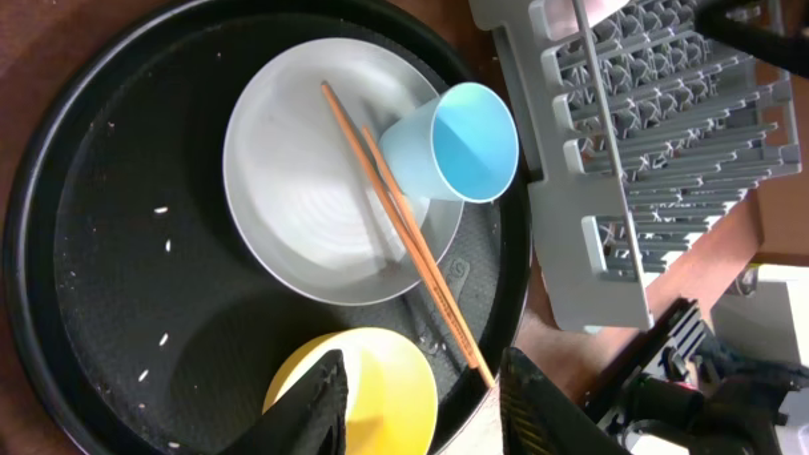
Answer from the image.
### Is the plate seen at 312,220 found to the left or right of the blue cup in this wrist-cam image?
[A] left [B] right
A

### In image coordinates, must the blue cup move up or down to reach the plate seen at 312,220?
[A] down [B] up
A

